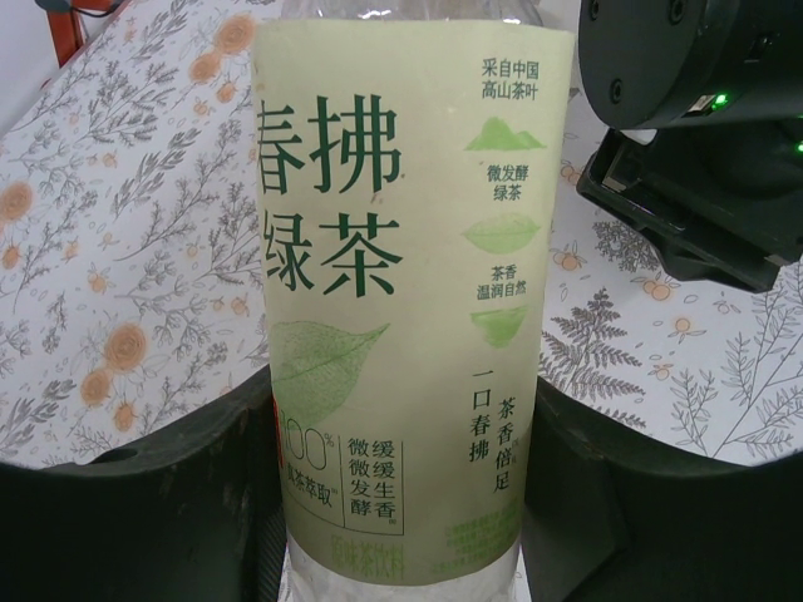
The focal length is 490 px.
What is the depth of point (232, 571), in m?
0.08
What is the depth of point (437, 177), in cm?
7.2
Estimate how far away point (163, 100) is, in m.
0.45
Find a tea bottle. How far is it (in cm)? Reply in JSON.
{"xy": [402, 315], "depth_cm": 7.7}
